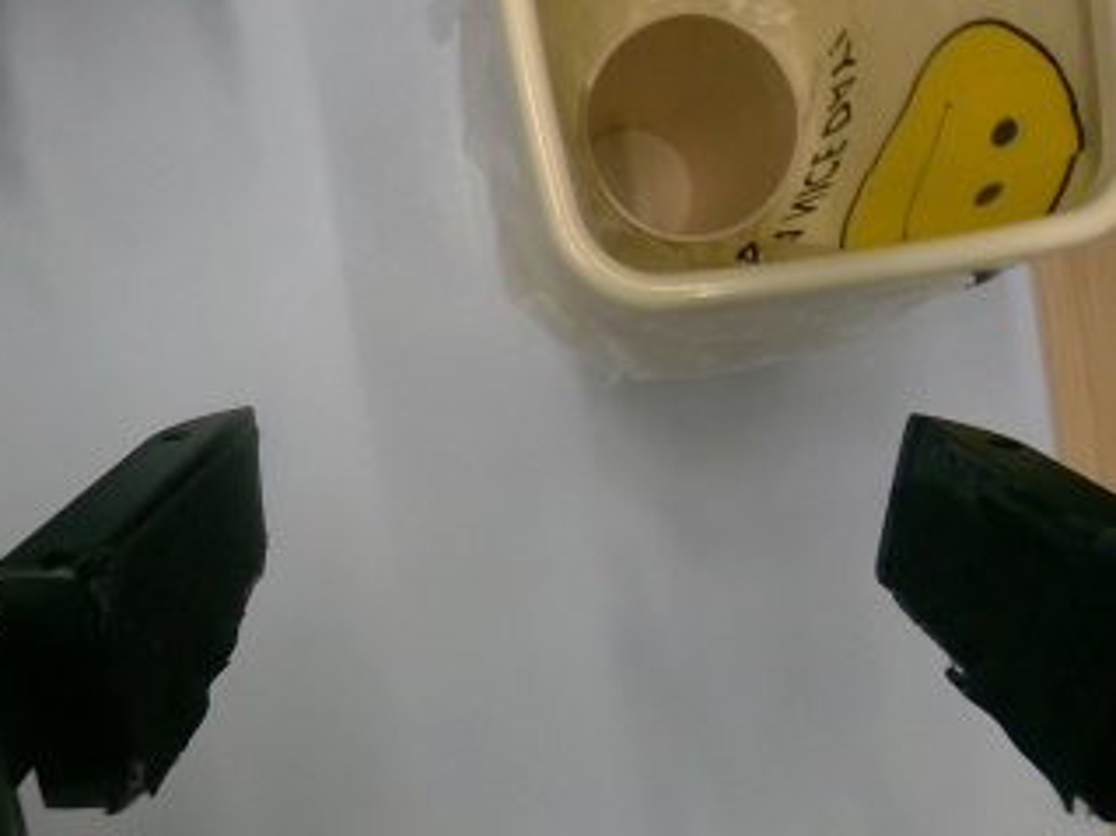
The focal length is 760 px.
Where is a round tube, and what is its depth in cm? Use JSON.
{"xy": [690, 131], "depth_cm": 30.1}
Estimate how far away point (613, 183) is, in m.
0.315
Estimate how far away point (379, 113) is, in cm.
31.9
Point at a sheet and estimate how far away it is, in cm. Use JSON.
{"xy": [526, 575], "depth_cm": 32.6}
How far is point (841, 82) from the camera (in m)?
0.290
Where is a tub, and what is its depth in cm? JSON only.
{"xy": [666, 292], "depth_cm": 17.8}
